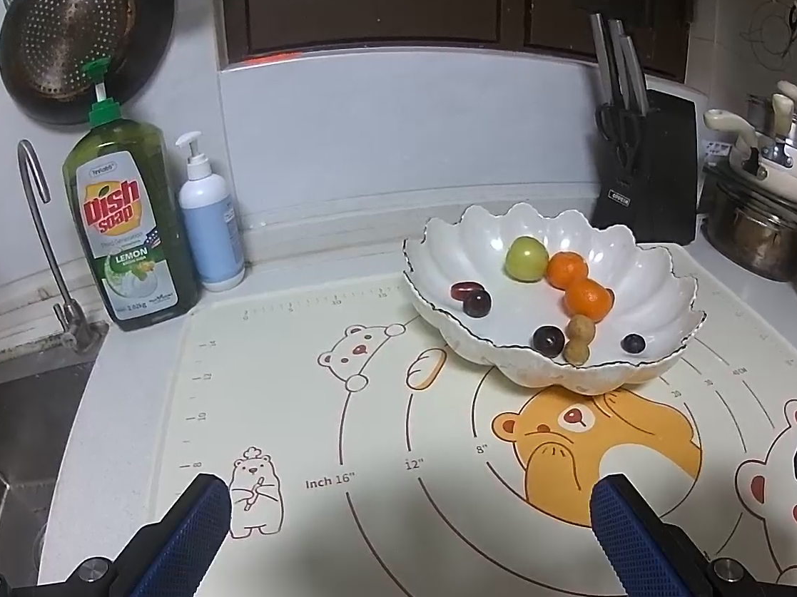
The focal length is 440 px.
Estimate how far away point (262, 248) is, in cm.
52.3
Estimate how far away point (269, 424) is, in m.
0.326
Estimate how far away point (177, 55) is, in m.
0.351
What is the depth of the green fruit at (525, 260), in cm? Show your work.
Physical size ≈ 5.0 cm
Opposite edges: (519, 282), (533, 238)
Size in pixels = √((533 − 519)² + (282 − 238)²) = 46 px
Distance = focal length × physical size ÷ size in pixels = 440 × 5.0 ÷ 46 = 47.8 cm
